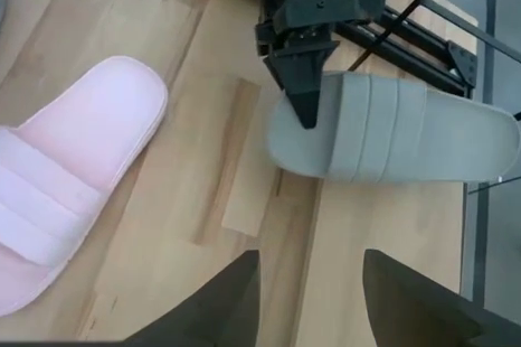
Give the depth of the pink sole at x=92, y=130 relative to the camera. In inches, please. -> Around 12.5in.
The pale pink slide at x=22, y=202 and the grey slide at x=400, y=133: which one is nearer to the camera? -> The pale pink slide.
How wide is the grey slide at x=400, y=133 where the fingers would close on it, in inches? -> Around 3.7in.
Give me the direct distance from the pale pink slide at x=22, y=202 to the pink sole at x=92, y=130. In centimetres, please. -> Around 8.3cm.
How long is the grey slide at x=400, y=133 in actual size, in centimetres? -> Around 25.2cm.
